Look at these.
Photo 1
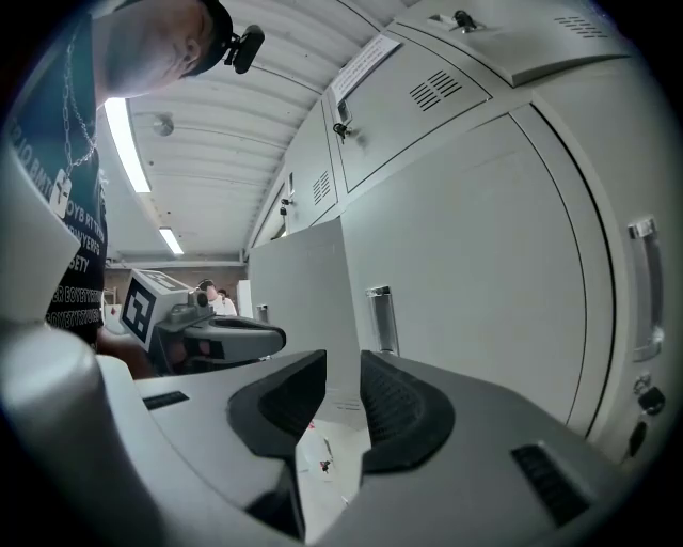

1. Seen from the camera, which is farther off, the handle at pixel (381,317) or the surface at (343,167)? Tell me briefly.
The surface at (343,167), by depth.
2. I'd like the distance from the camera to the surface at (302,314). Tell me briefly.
12.2 inches or so.
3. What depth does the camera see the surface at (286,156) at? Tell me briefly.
It's about 22.6 inches away.
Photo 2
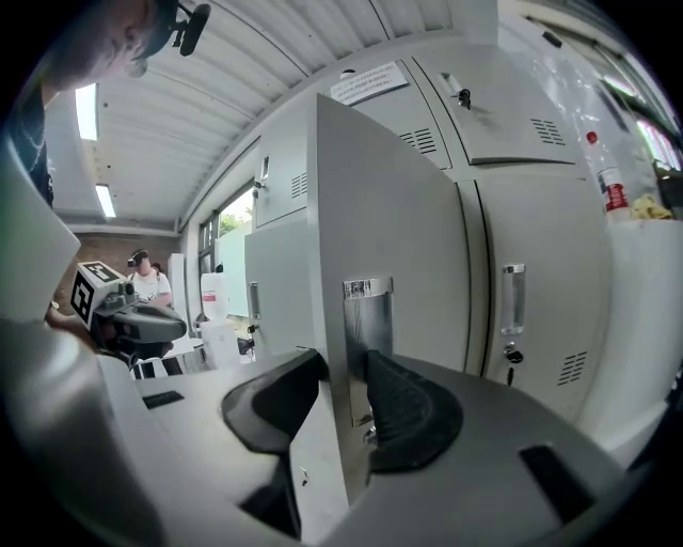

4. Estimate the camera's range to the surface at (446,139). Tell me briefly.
The depth is 8.7 inches.
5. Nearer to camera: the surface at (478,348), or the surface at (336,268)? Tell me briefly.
Going with the surface at (336,268).
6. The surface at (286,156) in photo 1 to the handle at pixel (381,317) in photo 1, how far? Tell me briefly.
28.3 inches
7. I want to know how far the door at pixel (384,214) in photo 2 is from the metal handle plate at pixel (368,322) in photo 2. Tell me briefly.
Roughly 3.0 inches in a straight line.
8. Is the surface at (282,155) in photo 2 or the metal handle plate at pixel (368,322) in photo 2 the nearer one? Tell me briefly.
That would be the metal handle plate at pixel (368,322) in photo 2.
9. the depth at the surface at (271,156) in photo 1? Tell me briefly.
Its depth is about 63.6 inches.
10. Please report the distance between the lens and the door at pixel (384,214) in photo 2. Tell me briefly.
The depth is 4.3 inches.
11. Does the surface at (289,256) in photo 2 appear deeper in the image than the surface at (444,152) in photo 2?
Yes
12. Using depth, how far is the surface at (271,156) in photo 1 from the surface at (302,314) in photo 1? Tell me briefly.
roughly 83.7 inches
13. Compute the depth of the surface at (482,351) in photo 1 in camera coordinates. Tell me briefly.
Depth: 4.8 inches.
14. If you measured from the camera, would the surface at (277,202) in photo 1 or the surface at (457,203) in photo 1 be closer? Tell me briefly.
Pretty sure it's the surface at (457,203) in photo 1.
